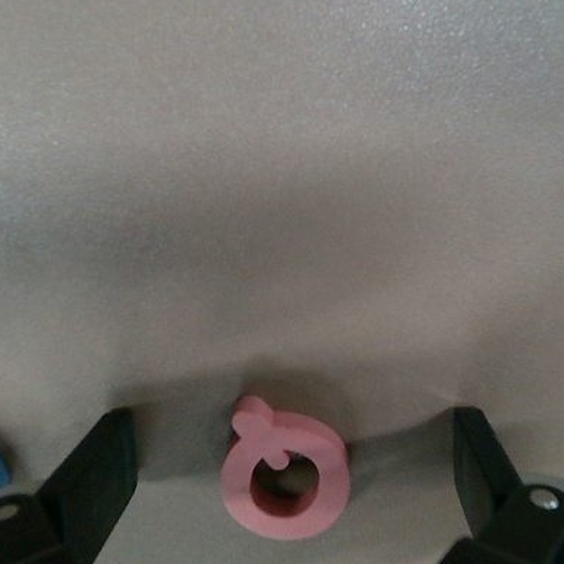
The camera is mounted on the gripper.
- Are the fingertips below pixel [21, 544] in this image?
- No.
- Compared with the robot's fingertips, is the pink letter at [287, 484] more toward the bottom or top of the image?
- Bottom.
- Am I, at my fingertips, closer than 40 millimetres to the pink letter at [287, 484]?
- Yes.
